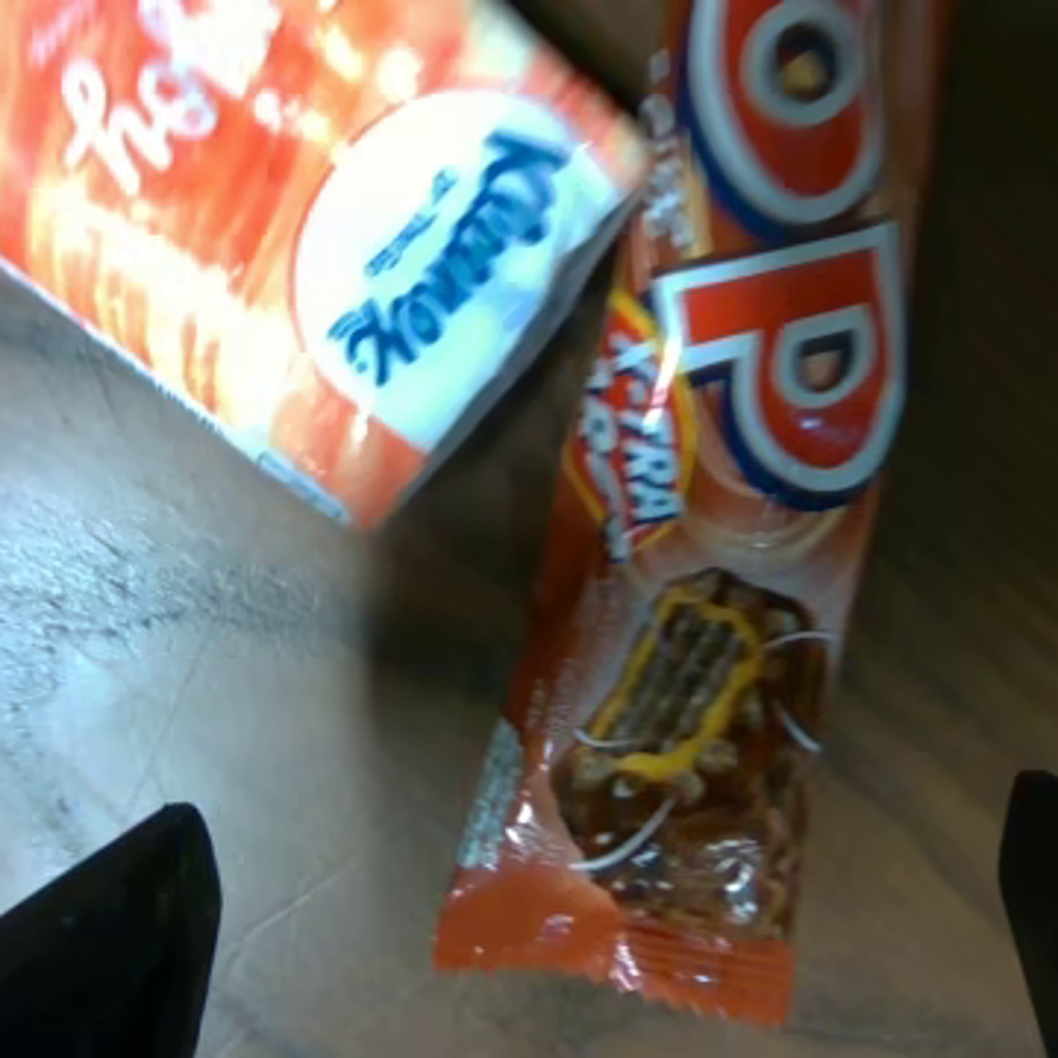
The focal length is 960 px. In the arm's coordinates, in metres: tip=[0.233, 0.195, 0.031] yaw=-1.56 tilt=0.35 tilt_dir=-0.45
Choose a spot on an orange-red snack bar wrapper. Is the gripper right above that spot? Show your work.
Orange-red snack bar wrapper: at (627, 883)
Spot straight below the gripper: (556, 783)
Gap right in the picture ≈ 0.009 m
Gap up in the picture ≈ -0.013 m
Picture right, in the arm's axes = (cos(yaw), sin(yaw)) = (cos(-1.56), sin(-1.56)) = (0.011, -1.000)
Picture up, in the arm's axes = (-sin(yaw), cos(yaw)) = (1.000, 0.011)
Move = gap right × picture right + gap up × picture up = 0.009 × (0.011, -1.000) + (-0.013) × (1.000, 0.011) = (-0.013, -0.009) m
Target = tip + move = (0.233, 0.195) + (-0.013, -0.009) = (0.220, 0.186) m
Distance to move = √((-0.013)² + (-0.009)²) = 0.016 m
Lined up (within 0.02 m)? 0.016 < 0.02, so yes
